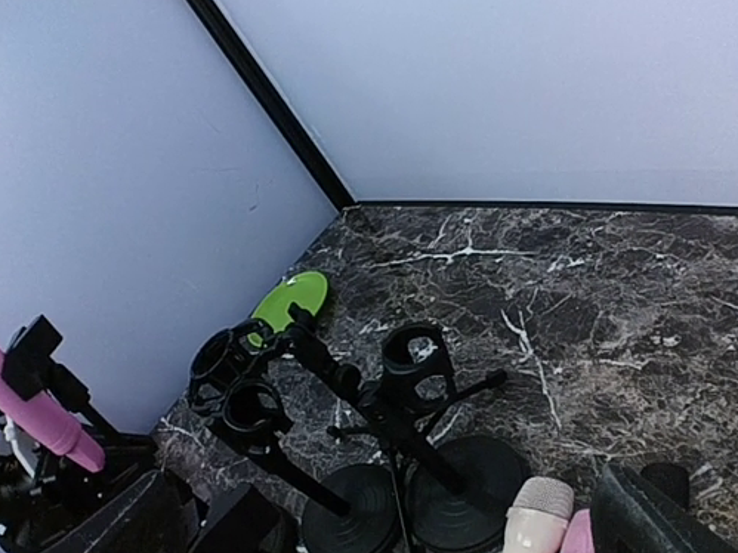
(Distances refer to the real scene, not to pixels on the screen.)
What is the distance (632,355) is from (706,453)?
4.75 inches

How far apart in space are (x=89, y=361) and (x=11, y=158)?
34.2cm

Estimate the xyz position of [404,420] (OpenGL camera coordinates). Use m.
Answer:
(0.023, -0.095, -0.325)

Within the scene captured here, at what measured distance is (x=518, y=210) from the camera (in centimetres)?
65.2

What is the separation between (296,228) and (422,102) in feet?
1.279

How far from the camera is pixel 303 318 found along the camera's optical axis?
376mm

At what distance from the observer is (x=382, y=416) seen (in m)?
0.316

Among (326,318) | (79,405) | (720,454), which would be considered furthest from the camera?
(326,318)

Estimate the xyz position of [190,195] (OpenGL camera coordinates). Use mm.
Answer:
(-305, 134, -819)

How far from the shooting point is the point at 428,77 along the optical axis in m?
0.621

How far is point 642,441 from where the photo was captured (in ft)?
1.142

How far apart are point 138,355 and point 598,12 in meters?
0.814

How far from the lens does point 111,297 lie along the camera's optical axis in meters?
0.749

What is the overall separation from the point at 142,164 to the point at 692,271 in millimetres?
784

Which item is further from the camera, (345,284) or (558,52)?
(345,284)

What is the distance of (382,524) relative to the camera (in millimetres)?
409

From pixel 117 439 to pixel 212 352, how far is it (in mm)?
115

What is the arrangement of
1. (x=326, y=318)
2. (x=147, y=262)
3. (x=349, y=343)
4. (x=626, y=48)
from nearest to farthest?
(x=626, y=48), (x=349, y=343), (x=326, y=318), (x=147, y=262)

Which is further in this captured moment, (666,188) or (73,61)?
(73,61)

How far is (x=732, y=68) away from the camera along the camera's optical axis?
35.5 centimetres

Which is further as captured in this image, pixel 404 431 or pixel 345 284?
pixel 345 284

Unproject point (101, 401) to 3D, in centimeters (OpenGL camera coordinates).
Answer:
(-44.4, -21.1, -74.8)

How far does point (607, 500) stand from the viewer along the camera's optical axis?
92 millimetres
